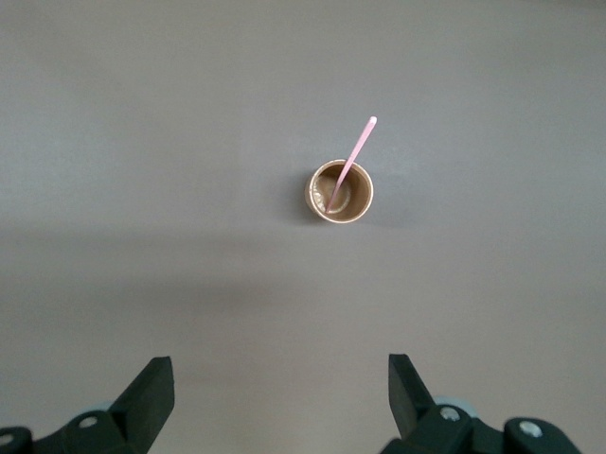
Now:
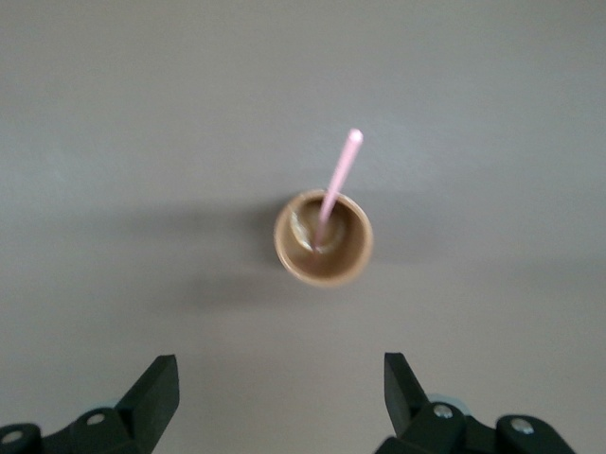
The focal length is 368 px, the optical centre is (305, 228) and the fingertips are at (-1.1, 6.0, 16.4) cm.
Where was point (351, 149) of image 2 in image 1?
[369, 128]
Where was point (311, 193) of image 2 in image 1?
[333, 162]
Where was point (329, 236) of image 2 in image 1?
[338, 202]
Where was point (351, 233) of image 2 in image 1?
[357, 196]
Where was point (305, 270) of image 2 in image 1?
[325, 216]
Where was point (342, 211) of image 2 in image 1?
[352, 178]
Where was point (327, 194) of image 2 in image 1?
[347, 161]
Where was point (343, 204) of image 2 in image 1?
[355, 172]
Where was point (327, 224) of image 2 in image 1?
[339, 189]
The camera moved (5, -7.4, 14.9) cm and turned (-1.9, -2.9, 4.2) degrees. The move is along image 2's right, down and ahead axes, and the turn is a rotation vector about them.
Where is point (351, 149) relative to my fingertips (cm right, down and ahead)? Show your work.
Match in image 1: (369, 128)
Lens distortion: small
Without the rotation = (369, 128) rotated by (1.9, 2.9, -4.2) degrees = (381, 109)
Disparity in y = 109 - 149 = -40 px
Pixels from centre = 109 - 228 = -119 px
Depth = (focal length × move down - pixels from centre × move ahead) / disparity = (368 × (-7.4) - (-119) × 14.9) / (-40) = (-2723.2 - (-1773.1)) / (-40) = -950.1 / (-40) = 23.8 cm
Right of the camera = (x - centre x) × depth / focal length = (351 - 305) × 23.8 / 368 = 3.0 cm
Down from the camera = (y - centre y) × depth / focal length = (149 - 228) × 23.8 / 368 = -5.1 cm
From the fingertips = (right, down, depth) - fingertips = (3.0, -5.1, 23.8) - (-1.1, 6.0, 16.4) = (4.1, -11.1, 7.4) cm
If I closed now, would that point be between the fingertips? no
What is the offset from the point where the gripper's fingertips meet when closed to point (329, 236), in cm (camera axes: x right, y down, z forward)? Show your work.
Match in image 1: (338, 202)
Lens distortion: small
Without the rotation = (338, 202) rotated by (1.9, 2.9, -4.2) degrees = (355, 186)
Disparity in y = 186 - 236 = -50 px
Pixels from centre = 186 - 228 = -42 px
Depth = (focal length × move down - pixels from centre × move ahead) / disparity = (368 × (-7.4) - (-42) × 14.9) / (-50) = (-2723.2 - (-625.8)) / (-50) = -2097.4 / (-50) = 41.9 cm
Right of the camera = (x - centre x) × depth / focal length = (329 - 305) × 41.9 / 368 = 2.7 cm
Down from the camera = (y - centre y) × depth / focal length = (236 - 228) × 41.9 / 368 = 0.9 cm
From the fingertips = (right, down, depth) - fingertips = (2.7, 0.9, 41.9) - (-1.1, 6.0, 16.4) = (3.8, -5.1, 25.5) cm
If I closed now, would that point be between the fingertips? no
